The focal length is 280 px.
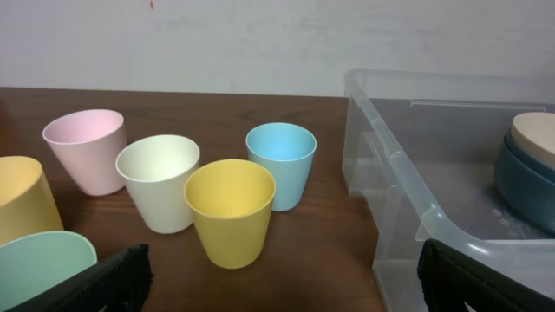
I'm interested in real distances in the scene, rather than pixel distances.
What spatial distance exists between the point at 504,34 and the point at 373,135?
0.533 metres

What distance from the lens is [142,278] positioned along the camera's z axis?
9.0cm

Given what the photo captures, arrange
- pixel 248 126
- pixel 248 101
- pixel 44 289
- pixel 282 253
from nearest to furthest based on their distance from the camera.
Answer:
1. pixel 44 289
2. pixel 282 253
3. pixel 248 126
4. pixel 248 101

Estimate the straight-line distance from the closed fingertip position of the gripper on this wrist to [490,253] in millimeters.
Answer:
111

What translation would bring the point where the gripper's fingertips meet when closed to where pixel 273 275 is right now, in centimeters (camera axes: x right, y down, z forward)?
(-0.5, 7.9, 17.1)

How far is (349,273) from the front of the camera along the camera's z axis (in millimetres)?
271

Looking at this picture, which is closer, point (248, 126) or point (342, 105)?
point (248, 126)

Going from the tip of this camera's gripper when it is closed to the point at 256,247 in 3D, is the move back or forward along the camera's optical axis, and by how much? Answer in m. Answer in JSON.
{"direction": "forward", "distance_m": 0.167}

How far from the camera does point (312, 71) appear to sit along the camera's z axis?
0.579 m

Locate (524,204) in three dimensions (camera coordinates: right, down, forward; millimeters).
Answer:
(276, 53, 314)

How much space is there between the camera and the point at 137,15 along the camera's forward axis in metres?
0.509

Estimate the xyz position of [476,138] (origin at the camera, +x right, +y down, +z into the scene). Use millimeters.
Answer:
(277, -26, 392)

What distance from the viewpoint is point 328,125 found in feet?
1.683

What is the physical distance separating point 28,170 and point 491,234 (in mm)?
478

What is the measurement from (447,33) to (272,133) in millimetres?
447

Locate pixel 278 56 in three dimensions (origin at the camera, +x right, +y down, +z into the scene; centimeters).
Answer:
(-0.1, -19.9, 56.0)

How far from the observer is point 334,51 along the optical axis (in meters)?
0.557

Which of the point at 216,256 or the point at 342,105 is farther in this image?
the point at 342,105

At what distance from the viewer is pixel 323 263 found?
279 millimetres

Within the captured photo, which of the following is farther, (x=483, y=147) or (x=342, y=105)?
(x=342, y=105)

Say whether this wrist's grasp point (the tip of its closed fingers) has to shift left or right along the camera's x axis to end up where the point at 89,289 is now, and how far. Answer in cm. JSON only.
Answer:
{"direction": "left", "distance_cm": 4.4}

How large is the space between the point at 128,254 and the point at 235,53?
0.526m

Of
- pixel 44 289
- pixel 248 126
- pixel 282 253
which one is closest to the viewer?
pixel 44 289

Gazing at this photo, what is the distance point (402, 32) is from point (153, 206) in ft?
1.755

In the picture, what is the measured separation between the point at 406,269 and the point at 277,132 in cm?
19.9

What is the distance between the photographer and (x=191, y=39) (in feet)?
1.757

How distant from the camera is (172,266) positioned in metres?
0.269
